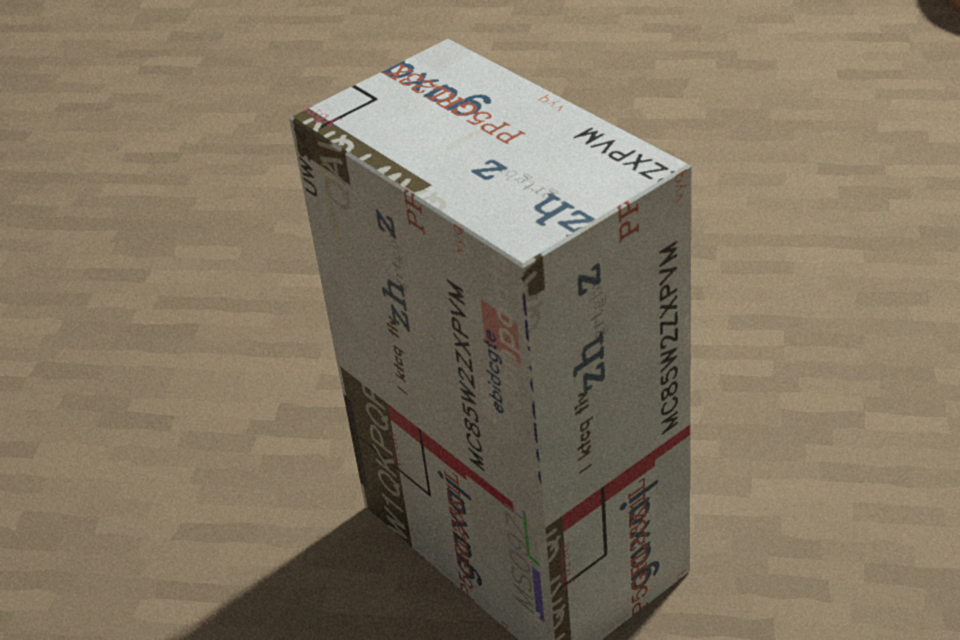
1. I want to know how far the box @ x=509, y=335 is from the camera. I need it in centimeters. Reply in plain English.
About 40.8 cm.
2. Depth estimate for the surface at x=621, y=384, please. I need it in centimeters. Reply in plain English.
Close to 44.0 cm.
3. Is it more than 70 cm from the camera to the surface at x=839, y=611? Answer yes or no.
no
